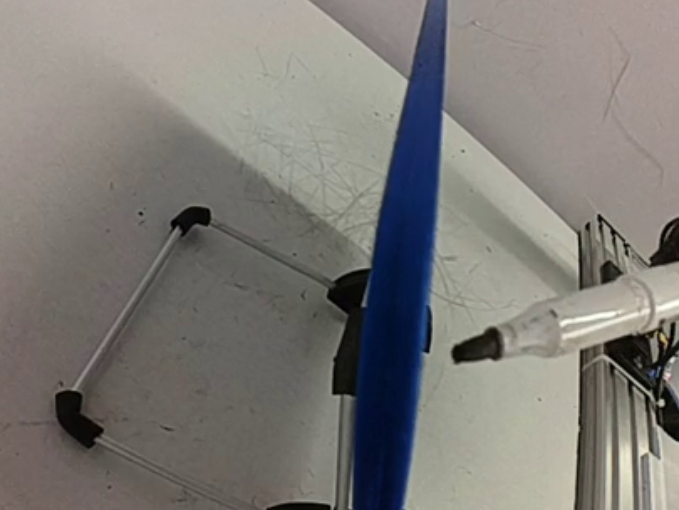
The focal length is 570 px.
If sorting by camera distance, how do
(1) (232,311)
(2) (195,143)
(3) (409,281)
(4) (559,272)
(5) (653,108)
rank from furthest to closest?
(5) (653,108) → (4) (559,272) → (2) (195,143) → (1) (232,311) → (3) (409,281)

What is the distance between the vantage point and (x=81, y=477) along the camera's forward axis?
0.662 feet

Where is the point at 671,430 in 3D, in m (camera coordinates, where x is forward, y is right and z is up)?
(0.498, 0.338, -0.181)

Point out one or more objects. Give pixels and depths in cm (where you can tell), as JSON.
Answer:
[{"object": "thin wire stand", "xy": [131, 321]}, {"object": "marker", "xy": [609, 316], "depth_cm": 7.8}, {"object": "whiteboard", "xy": [404, 286], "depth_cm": 5.3}]

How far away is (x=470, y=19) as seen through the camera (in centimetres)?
67.3

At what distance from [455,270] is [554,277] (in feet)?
0.566

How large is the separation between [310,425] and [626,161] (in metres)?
0.596

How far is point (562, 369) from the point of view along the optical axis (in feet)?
1.526

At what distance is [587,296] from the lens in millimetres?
79

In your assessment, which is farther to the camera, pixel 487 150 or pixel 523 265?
pixel 487 150

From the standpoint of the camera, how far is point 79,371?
0.231 meters

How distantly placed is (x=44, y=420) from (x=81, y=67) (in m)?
0.256

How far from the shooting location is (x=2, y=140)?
282 mm

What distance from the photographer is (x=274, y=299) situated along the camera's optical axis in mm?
329

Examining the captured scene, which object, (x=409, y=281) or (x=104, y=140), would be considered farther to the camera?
(x=104, y=140)

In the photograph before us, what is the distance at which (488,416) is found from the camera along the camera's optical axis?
1.214 feet

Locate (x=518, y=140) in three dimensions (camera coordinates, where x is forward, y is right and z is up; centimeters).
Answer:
(71.8, 23.6, 15.2)

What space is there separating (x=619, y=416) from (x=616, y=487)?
87 mm
